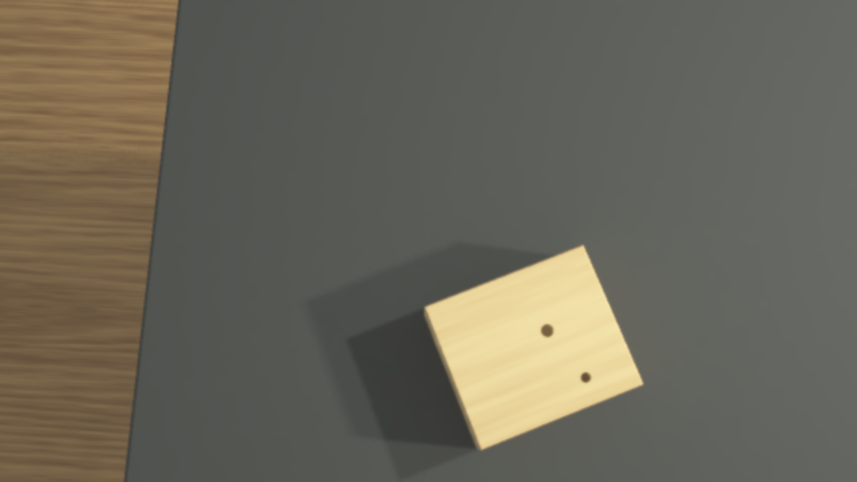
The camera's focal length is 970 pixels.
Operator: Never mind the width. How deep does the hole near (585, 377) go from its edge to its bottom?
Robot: Approx. 0.5 cm
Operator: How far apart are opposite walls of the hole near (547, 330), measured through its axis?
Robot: Approx. 0.5 cm
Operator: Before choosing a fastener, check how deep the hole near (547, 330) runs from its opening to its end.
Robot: Approx. 0.6 cm
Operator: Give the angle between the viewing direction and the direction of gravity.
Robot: Approx. 12°
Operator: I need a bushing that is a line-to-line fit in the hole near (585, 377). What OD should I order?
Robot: Approx. 0.4 cm
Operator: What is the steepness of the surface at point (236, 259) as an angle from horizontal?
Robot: Approx. 0°
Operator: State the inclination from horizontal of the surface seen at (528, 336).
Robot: Approx. 0°
